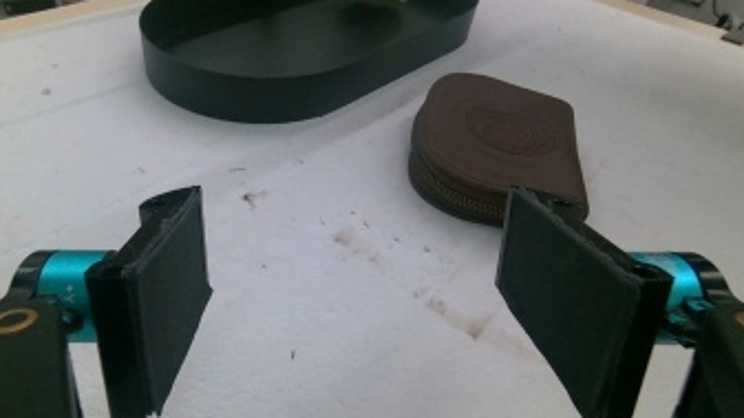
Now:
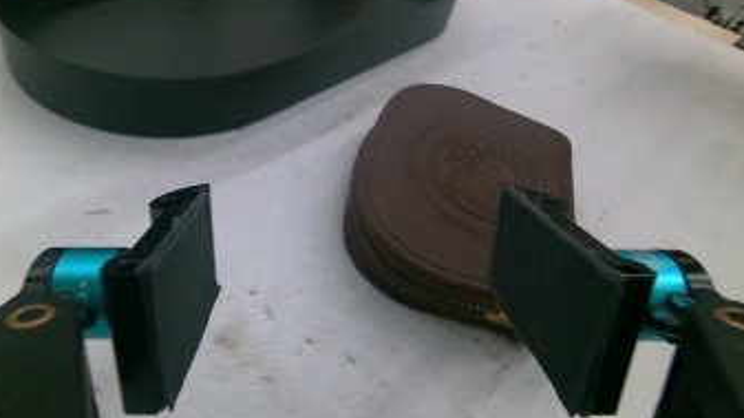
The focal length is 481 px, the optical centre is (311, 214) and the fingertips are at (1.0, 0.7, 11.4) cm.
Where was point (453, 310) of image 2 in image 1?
[495, 216]
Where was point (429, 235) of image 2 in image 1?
[473, 165]
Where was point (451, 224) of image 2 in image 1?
[488, 158]
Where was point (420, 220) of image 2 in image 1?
[466, 157]
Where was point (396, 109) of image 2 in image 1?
[437, 92]
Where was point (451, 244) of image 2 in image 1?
[490, 169]
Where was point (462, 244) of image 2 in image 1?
[497, 168]
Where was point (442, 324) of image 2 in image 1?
[488, 229]
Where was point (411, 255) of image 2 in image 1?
[463, 175]
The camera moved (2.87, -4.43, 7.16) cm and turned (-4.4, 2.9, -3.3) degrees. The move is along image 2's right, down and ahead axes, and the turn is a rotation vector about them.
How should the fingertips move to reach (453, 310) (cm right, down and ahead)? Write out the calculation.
In image 1: (495, 216)
Lens distortion: small
Without the rotation = (495, 216) rotated by (4.4, -2.9, 3.3) degrees = (469, 189)
Parallax in y = 189 - 310 = -121 px
Pixels from centre = 189 - 214 = -25 px
Depth = (focal length * move down - pixels from centre * move ahead) / parallax = (481 * (-4.43) - (-25) * 7.16) / (-121) = (-2130.83 - (-179)) / (-121) = -1951.83 / (-121) = 16.1 cm
Right of the camera = (x - centre x) * depth / focal length = (453 - 311) * 16.1 / 481 = 4.8 cm
Down from the camera = (y - centre y) * depth / focal length = (310 - 214) * 16.1 / 481 = 3.2 cm
From the fingertips = (right, down, depth) - fingertips = (4.8, 3.2, 16.1) - (1.0, 0.7, 11.4) = (3.8, 2.5, 4.7) cm
If I closed now, would that point be between the fingertips? no
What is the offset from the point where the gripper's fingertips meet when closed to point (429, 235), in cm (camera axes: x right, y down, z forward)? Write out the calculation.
In image 1: (473, 165)
Lens distortion: small
Without the rotation = (473, 165) rotated by (4.4, -2.9, 3.3) degrees = (451, 137)
Parallax in y = 137 - 235 = -98 px
Pixels from centre = 137 - 214 = -77 px
Depth = (focal length * move down - pixels from centre * move ahead) / parallax = (481 * (-4.43) - (-77) * 7.16) / (-98) = (-2130.83 - (-551.32)) / (-98) = -1579.51 / (-98) = 16.1 cm
Right of the camera = (x - centre x) * depth / focal length = (429 - 311) * 16.1 / 481 = 3.9 cm
Down from the camera = (y - centre y) * depth / focal length = (235 - 214) * 16.1 / 481 = 0.7 cm
From the fingertips = (right, down, depth) - fingertips = (3.9, 0.7, 16.1) - (1.0, 0.7, 11.4) = (2.9, 0.0, 4.7) cm
If I closed now, would that point be between the fingertips? no
